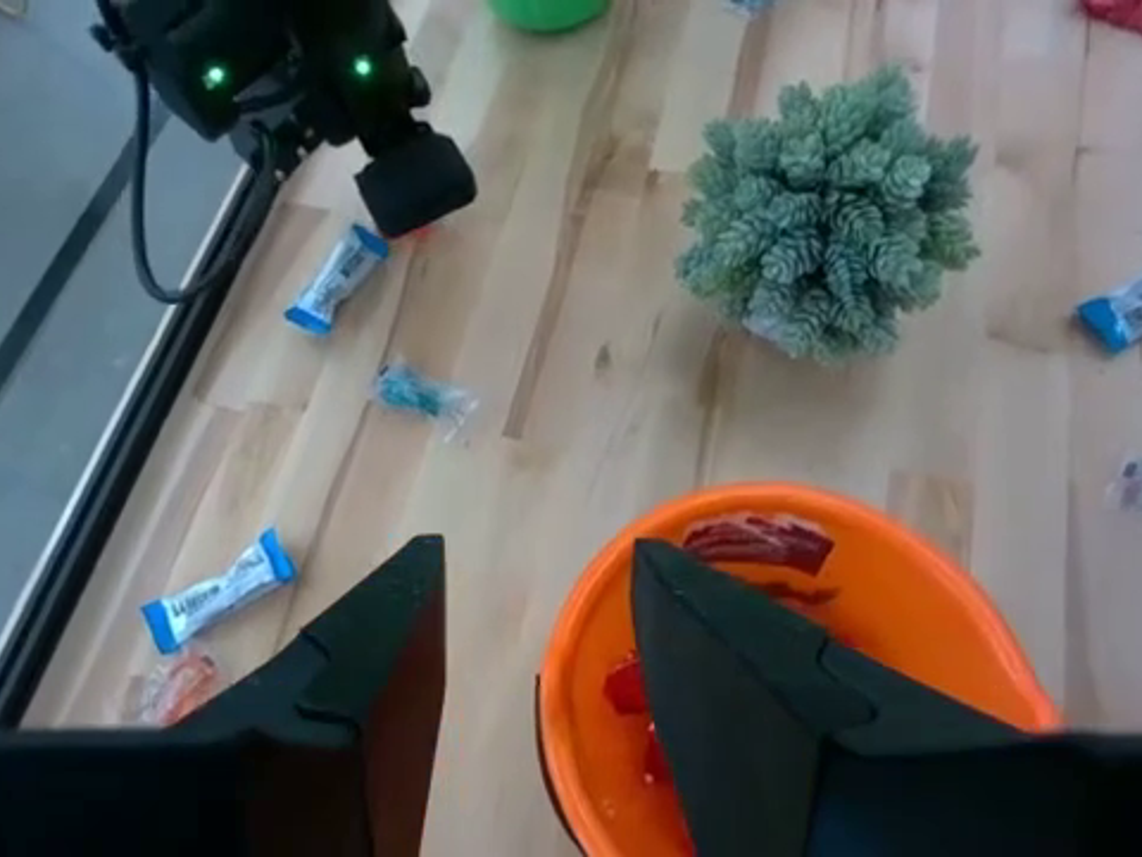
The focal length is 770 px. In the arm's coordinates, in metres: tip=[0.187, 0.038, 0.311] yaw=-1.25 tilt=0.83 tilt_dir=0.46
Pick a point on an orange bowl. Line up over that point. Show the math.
Orange bowl: pixel (917, 605)
Where the gripper would land: (582, 728)
Error right in the image ≈ 0.129 m
Error up in the image ≈ 0.042 m
Image right, in the arm's axes = (cos(yaw), sin(yaw)) = (cos(-1.25), sin(-1.25)) = (0.315, -0.949)
Image up, in the arm's axes = (-sin(yaw), cos(yaw)) = (0.949, 0.315)
Move = error right × image right + error up × image up = 0.129 × (0.315, -0.949) + 0.042 × (0.949, 0.315) = (0.080, -0.109) m
Goal = tip + move = (0.187, 0.038) + (0.080, -0.109) = (0.267, -0.071) m
Distance to move = √(0.080² + (-0.109)²) = 0.135 m
Lined up before the move (within 0.02 m)? 0.135 ≥ 0.02, so no
